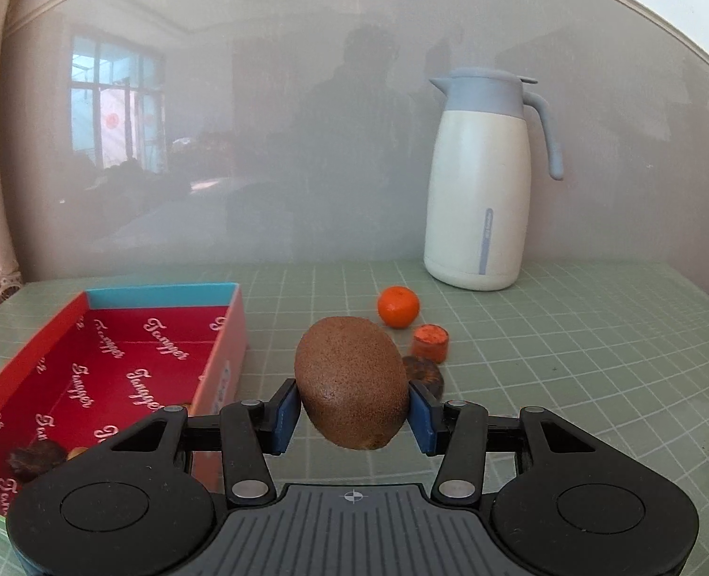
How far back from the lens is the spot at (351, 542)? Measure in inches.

From the lens, the spot at (351, 542) is about 1.8 in away.

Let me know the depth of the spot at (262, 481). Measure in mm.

The spot at (262, 481) lies at roughly 62 mm from the camera.

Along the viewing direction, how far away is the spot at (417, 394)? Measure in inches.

The camera sees the spot at (417, 394) at a depth of 4.8 in.

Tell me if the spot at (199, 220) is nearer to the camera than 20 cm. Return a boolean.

False

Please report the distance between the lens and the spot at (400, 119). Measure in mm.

The spot at (400, 119) sits 444 mm from the camera.

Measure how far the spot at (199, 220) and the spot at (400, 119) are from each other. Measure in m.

The vector from the spot at (199, 220) to the spot at (400, 119) has a length of 0.321 m.

